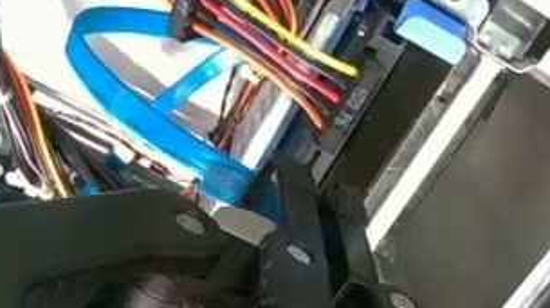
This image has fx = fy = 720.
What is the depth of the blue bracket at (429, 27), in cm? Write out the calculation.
Physical size ≈ 1.7 cm
Edge pixels: (401, 11), (465, 48)
Size in the image = sqrt((465 - 401)^2 + (48 - 11)^2) = 74 px
Distance from the camera = focal length * physical size / size in the image = 720 * 1.7 / 74 = 16.5 cm
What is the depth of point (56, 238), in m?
0.09
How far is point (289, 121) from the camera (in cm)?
19.1
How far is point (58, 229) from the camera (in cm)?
9.4
